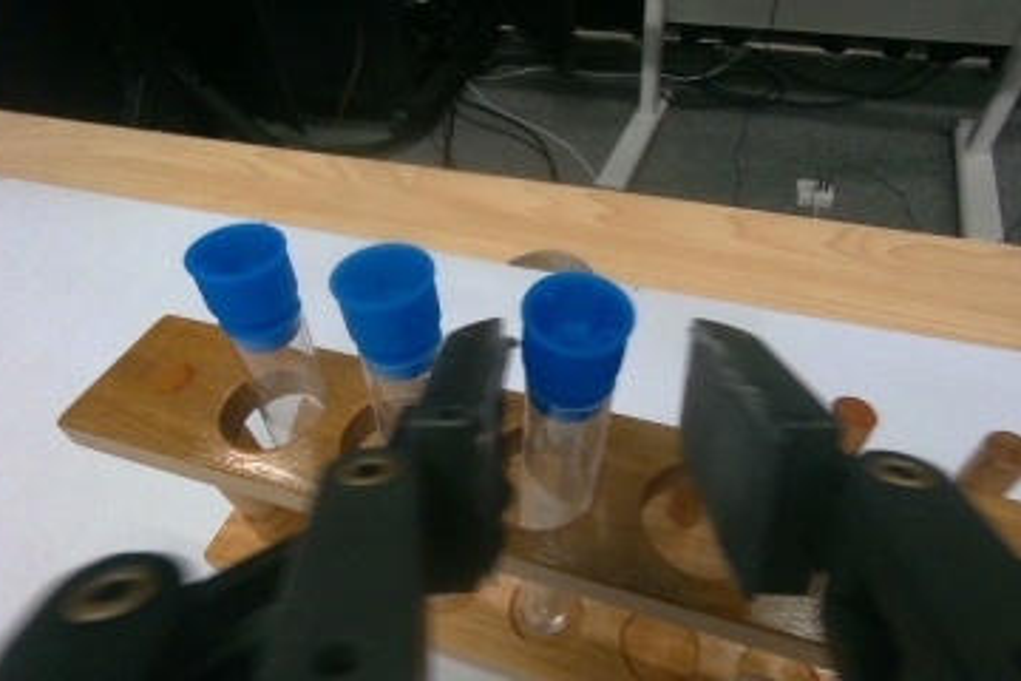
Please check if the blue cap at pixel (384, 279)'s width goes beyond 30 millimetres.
Nope
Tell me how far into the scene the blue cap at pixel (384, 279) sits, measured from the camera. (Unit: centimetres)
About 9.8 centimetres
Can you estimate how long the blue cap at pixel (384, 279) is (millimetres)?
About 22 millimetres
